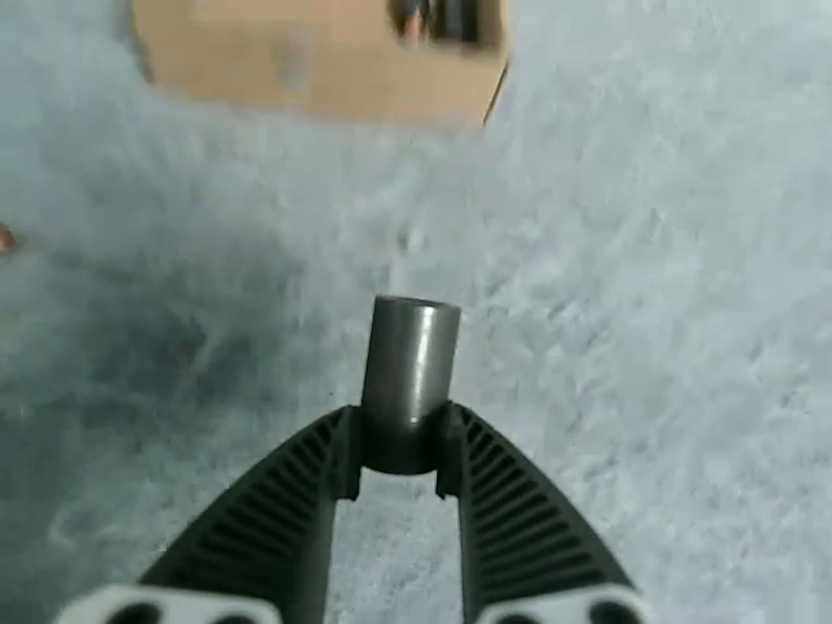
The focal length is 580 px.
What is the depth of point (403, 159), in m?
0.270
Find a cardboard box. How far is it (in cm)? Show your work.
Position in the image: (316, 57)
Edge pixels: (147, 63), (506, 63)
Apparent size = 506 - 147 = 359 px
True size ≈ 14.9 cm
Distance from the camera = focal length * true size / apparent size = 580 * 14.9 / 359 = 24.1 cm
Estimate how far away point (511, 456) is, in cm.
10.7
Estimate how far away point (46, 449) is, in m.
0.198
